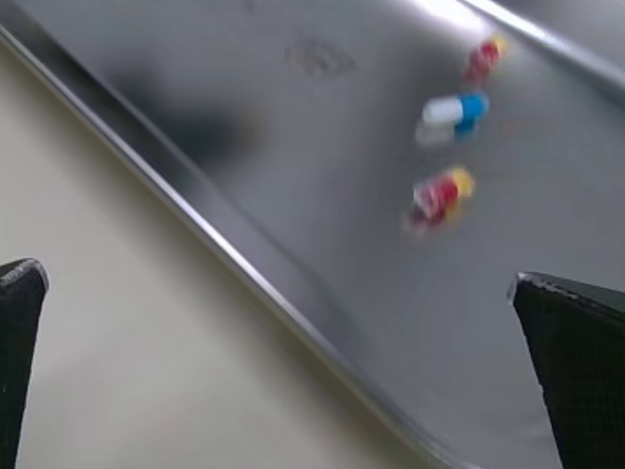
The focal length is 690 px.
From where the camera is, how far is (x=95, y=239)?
169mm

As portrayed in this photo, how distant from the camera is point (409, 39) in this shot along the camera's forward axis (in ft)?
0.86

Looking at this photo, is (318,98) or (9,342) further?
(318,98)

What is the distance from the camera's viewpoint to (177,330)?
0.514ft

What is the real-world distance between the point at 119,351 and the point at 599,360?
0.335 feet

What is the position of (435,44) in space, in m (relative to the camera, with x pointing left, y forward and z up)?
(-0.045, 0.262, 0.071)

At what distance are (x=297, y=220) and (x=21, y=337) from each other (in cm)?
10.5

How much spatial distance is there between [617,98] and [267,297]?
0.18 m

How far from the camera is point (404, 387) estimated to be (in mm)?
129

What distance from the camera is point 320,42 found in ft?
0.81

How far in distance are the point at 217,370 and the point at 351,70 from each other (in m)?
0.13

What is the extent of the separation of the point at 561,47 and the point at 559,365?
0.21 meters

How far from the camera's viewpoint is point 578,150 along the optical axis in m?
0.23

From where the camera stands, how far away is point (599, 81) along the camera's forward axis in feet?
0.87

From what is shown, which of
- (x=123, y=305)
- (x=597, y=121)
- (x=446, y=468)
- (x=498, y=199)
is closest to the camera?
(x=446, y=468)

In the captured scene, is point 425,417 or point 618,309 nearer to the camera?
point 618,309

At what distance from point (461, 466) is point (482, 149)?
127mm

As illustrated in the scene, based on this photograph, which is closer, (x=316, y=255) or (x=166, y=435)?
(x=166, y=435)

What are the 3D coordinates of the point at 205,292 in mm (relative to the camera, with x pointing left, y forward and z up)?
(27, 166, -14)

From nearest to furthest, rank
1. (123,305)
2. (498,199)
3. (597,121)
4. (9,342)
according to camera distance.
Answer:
(9,342), (123,305), (498,199), (597,121)

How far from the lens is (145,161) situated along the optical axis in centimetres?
15.6

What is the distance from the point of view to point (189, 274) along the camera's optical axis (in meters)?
0.17

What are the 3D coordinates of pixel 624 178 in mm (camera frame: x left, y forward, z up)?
(-99, 229, 18)
